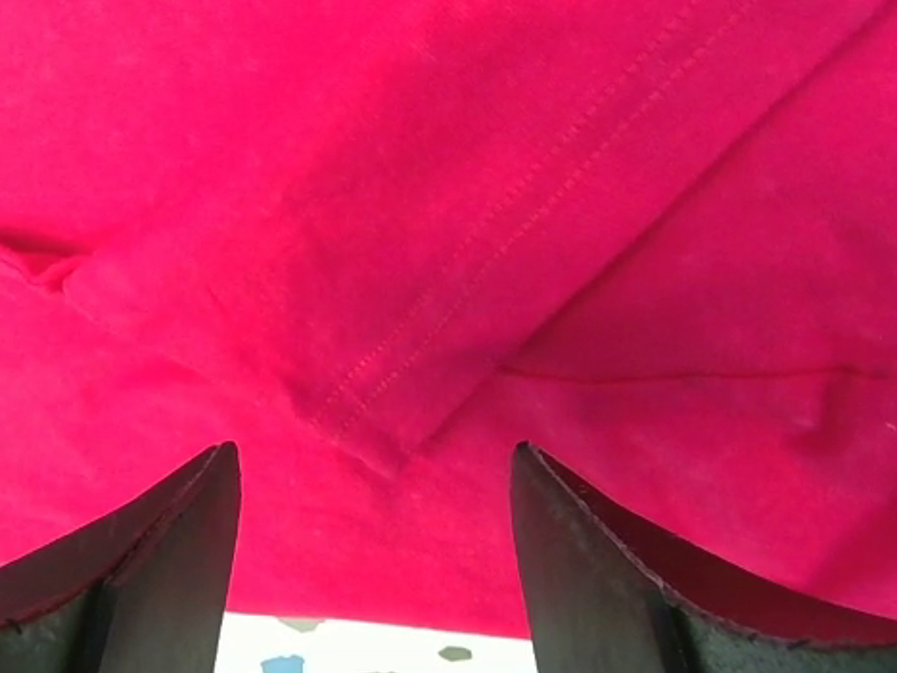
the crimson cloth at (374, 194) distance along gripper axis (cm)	5.6
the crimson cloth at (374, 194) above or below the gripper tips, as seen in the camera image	above
